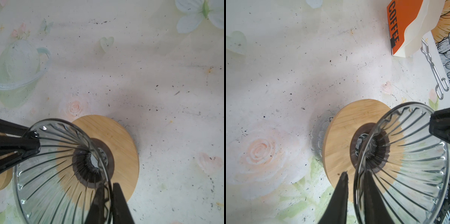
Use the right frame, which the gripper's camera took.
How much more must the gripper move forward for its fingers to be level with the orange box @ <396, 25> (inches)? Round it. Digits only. 12
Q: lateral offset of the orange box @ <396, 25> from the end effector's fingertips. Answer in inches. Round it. 4 to the right
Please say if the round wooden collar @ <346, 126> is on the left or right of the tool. left
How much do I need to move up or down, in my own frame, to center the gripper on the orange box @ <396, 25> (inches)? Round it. 5 up
